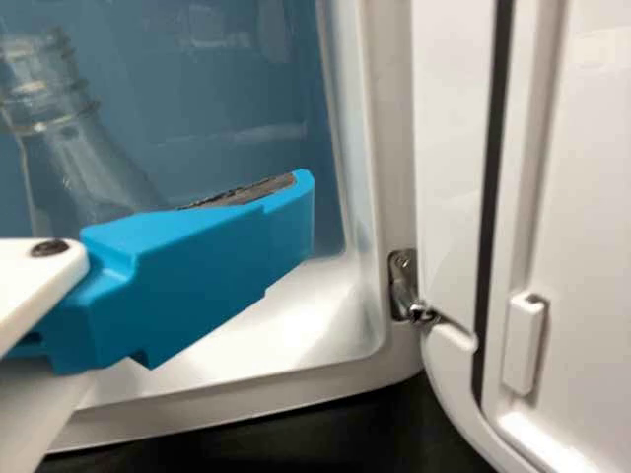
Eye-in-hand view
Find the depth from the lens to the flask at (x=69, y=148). About 18.5 centimeters.
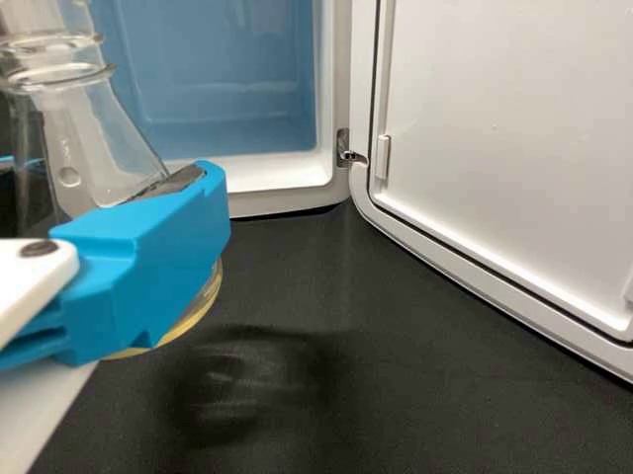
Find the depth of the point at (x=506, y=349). About 24.5 centimeters.
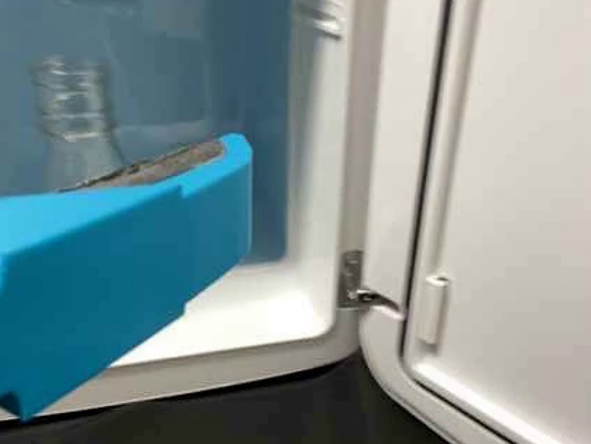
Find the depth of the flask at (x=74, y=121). About 29.6 centimeters.
